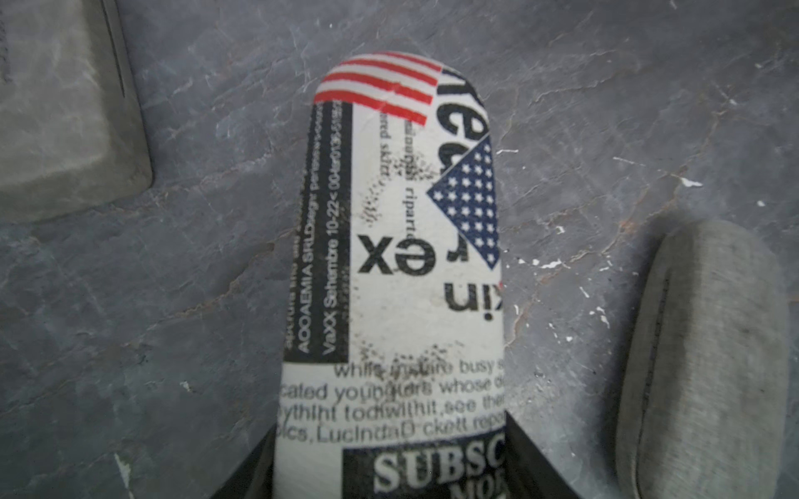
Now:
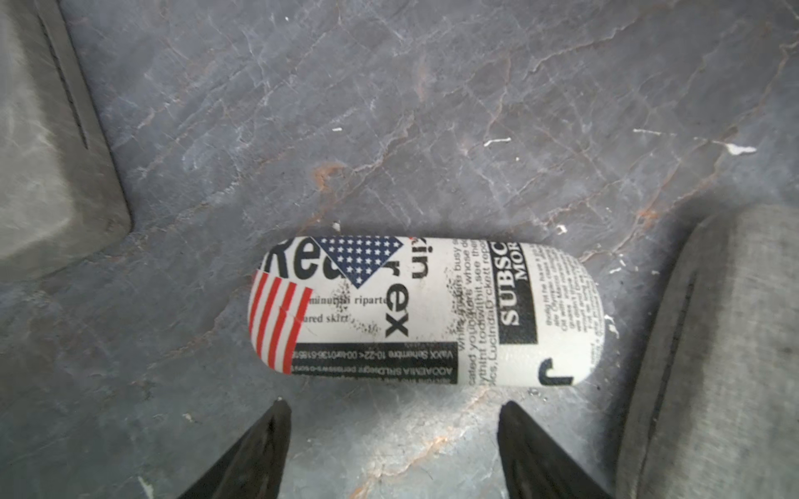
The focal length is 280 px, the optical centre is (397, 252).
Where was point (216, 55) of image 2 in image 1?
[262, 43]
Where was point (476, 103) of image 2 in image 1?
[490, 118]
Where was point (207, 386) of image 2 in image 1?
[212, 352]
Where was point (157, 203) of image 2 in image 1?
[183, 163]
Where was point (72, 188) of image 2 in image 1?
[110, 127]
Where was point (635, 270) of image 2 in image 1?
[620, 270]
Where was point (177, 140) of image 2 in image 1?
[214, 109]
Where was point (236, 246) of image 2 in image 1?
[262, 213]
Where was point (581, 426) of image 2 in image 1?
[581, 409]
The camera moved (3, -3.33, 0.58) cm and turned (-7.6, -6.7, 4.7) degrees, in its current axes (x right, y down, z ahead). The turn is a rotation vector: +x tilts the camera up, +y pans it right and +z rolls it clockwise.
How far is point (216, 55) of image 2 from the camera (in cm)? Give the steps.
Same point in image 1: (262, 43)
Lens distortion: small, but non-square pixels can throw off triangulation
Depth by eye: about 16.5 cm
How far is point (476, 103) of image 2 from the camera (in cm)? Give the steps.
Same point in image 1: (490, 118)
Lens distortion: small, but non-square pixels can throw off triangulation
Depth by eye: about 16.1 cm
